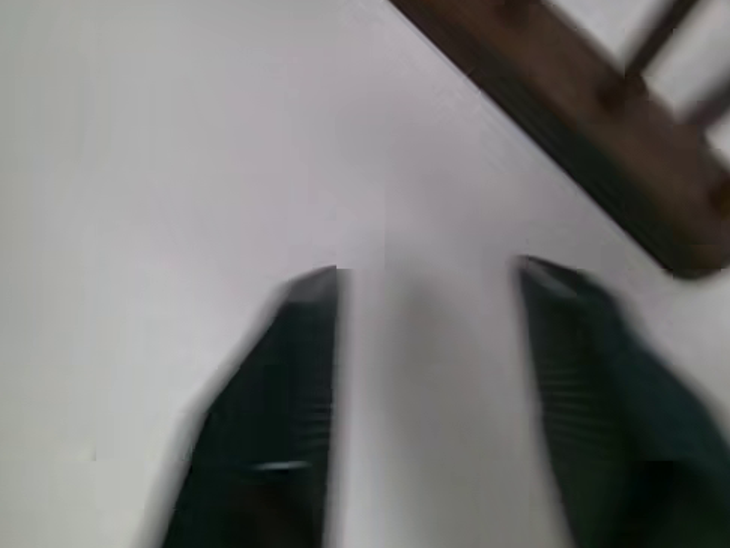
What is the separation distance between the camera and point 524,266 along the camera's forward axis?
0.09 metres

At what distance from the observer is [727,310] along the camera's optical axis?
14.7 centimetres

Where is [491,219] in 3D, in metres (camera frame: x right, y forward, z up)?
(0.033, 0.151, 0.014)

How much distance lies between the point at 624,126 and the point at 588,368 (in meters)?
0.11

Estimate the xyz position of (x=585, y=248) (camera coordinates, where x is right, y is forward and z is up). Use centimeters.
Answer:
(5.6, 15.1, 0.7)

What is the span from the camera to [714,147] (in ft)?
0.52

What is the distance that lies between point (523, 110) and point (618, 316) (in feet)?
0.35

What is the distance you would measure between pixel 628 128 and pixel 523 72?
33 mm

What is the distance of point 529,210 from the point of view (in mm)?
153

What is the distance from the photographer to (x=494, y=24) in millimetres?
168

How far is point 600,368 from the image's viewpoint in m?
0.07

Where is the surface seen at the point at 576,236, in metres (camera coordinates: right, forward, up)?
(0.054, 0.152, 0.010)

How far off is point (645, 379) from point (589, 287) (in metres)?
0.02

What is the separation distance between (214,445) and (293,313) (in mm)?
22

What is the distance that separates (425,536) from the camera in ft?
0.37

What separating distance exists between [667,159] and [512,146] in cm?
4.2

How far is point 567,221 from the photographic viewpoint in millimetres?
153

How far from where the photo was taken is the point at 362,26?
0.563 ft
